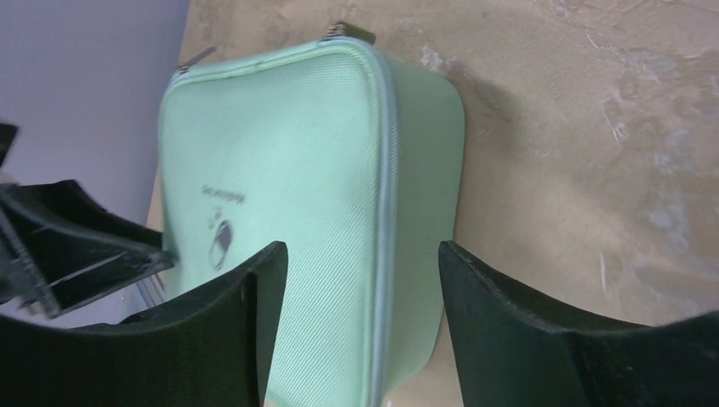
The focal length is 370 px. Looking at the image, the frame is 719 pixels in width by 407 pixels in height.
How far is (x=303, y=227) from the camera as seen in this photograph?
0.202 metres

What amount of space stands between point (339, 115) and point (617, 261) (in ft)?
0.536

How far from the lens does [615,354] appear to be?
4.7 cm

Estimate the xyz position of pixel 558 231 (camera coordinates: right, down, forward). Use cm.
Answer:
(10.9, 1.2, 20.9)

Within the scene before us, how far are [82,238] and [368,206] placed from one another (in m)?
0.233

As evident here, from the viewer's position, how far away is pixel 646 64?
17.7 cm

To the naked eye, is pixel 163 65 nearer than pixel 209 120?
No

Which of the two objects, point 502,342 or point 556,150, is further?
point 556,150

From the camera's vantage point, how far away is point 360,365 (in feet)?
0.604

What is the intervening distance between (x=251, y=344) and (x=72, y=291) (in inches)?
10.00

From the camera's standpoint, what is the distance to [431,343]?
0.259 meters

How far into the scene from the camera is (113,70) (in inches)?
18.75

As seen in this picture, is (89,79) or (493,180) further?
(89,79)

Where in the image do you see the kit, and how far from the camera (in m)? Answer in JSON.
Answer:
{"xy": [289, 153], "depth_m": 0.210}

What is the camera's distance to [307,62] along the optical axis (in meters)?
0.196

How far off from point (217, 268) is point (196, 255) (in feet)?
0.112

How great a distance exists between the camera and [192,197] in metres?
0.277

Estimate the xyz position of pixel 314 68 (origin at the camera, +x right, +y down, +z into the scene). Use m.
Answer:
(-0.027, -0.074, 0.193)
